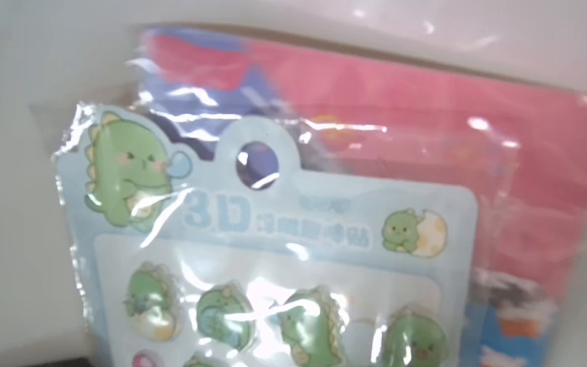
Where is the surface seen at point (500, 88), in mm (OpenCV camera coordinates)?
(38, -16, 74)

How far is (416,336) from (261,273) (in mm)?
40

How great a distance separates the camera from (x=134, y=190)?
107mm

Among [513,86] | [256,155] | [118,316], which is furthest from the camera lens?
[118,316]

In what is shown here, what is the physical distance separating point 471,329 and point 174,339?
77 mm

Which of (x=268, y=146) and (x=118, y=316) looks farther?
(x=118, y=316)

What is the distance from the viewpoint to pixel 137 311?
0.12 meters

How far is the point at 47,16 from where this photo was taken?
0.10 m

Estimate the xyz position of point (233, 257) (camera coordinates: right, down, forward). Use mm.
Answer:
(-14, 17, 102)

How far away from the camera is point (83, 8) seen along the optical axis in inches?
3.84

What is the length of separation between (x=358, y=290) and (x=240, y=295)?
1.17 inches

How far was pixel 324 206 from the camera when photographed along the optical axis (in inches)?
3.59

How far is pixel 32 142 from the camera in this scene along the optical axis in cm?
11.1

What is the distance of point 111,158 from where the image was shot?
10.6 cm

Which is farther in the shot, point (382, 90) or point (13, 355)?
point (13, 355)

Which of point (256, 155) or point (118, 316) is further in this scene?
point (118, 316)

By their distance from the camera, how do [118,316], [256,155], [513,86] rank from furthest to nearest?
1. [118,316]
2. [256,155]
3. [513,86]

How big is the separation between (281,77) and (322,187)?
22 mm

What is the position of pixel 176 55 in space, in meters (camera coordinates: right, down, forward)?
(-0.023, -0.024, 0.095)

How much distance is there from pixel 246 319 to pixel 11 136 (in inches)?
2.63

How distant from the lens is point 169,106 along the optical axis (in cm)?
9.9

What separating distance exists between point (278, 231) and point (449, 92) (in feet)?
0.15

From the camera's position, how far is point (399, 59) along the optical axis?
0.08m
